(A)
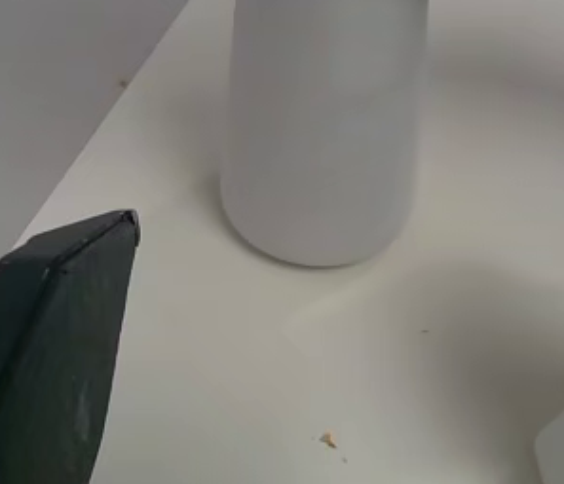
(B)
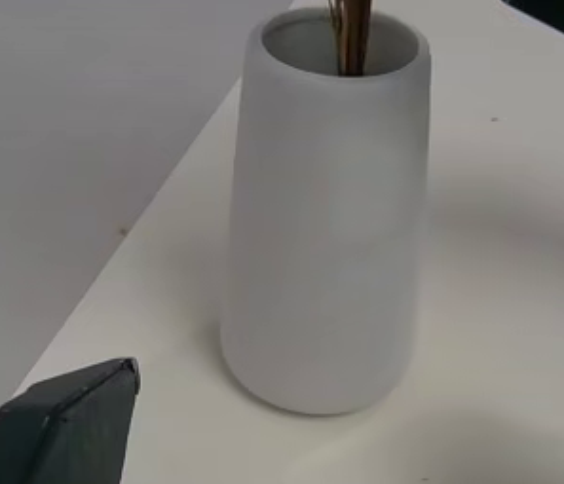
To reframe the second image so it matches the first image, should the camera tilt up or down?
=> Down
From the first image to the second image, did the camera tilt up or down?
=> Up
